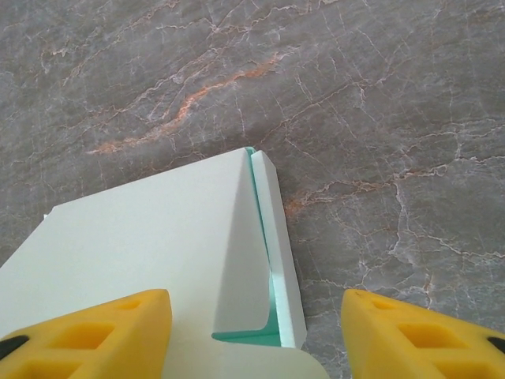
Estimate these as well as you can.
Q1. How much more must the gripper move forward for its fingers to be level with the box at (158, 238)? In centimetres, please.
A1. 5.1 centimetres

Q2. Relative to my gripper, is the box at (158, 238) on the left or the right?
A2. left

